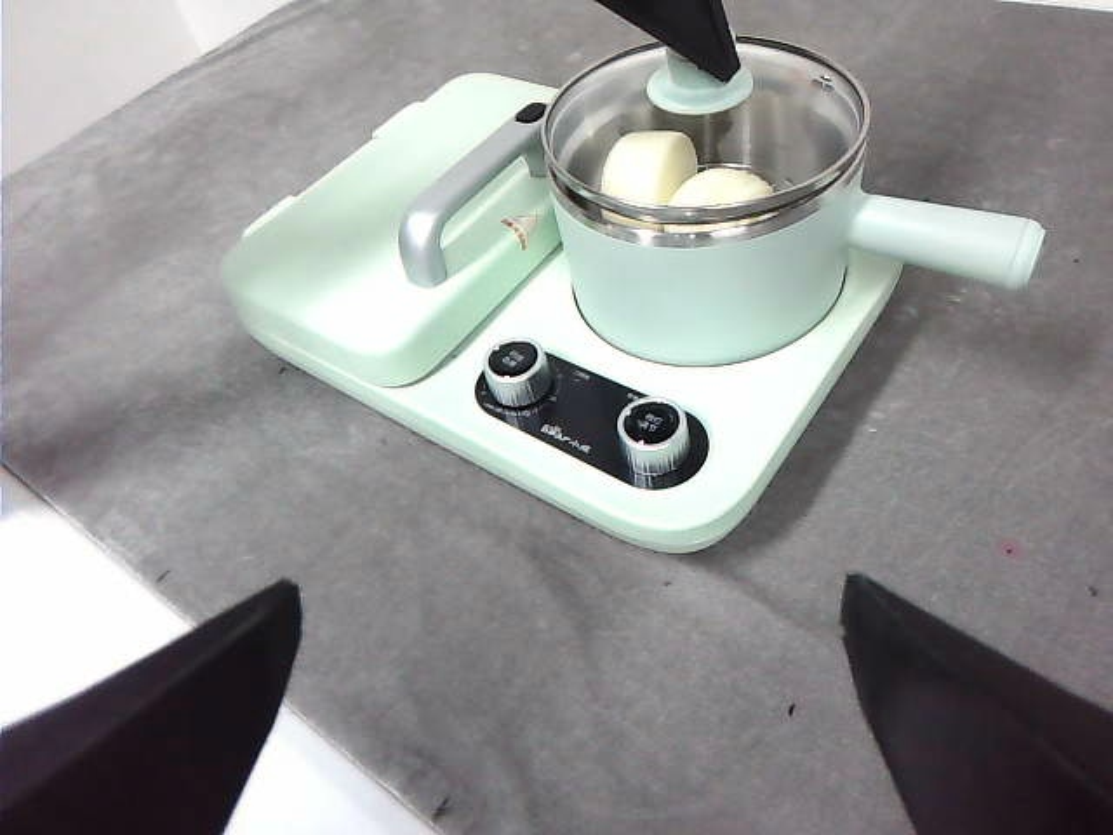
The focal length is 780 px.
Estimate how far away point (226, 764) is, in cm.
10.1
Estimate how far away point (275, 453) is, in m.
0.49
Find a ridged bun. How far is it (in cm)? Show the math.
Pixel: (720, 187)
Opposite edges: (680, 187), (771, 187)
Span in the image = 771 − 680 = 91 px
Real span ≈ 4.5 cm
Depth = focal length × real span ÷ span in the image = 780 × 4.5 ÷ 91 = 38.6 cm
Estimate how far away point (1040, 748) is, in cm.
7.7
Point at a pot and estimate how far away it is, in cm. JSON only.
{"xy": [731, 279], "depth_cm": 36.1}
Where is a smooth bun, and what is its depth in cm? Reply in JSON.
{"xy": [649, 166], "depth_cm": 40.3}
